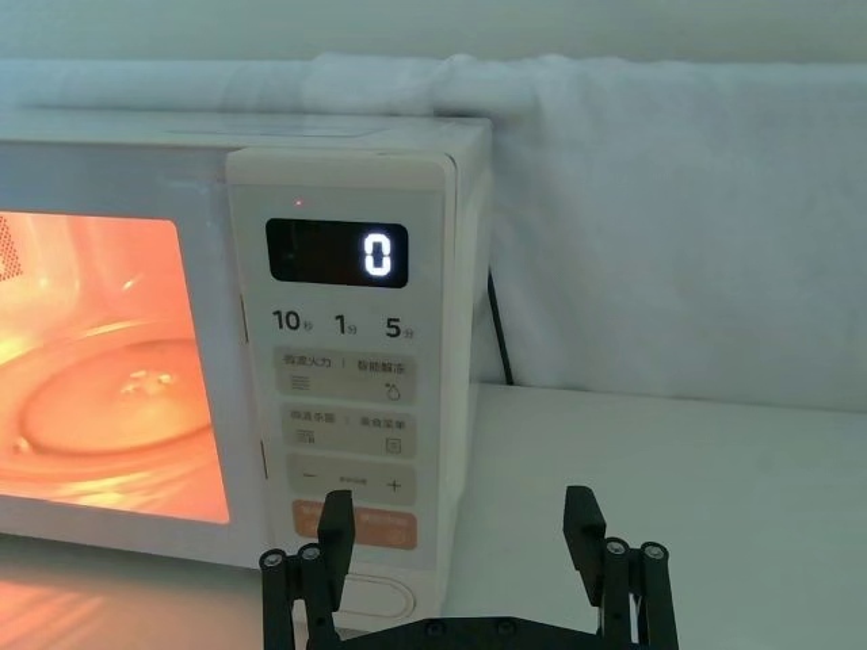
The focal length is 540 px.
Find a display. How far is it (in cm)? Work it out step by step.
Pixel: (340, 252)
Edge pixels: (269, 250), (408, 256)
Apparent span = √((408 − 269)² + (256 − 250)²) = 139 px
True span ≈ 5.2 cm
Depth = focal length × true span ÷ apparent span = 540 × 5.2 ÷ 139 = 20.2 cm
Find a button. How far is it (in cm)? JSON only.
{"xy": [386, 596], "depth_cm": 26.0}
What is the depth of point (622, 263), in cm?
46.4
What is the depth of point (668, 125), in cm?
41.4
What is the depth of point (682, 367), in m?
0.499
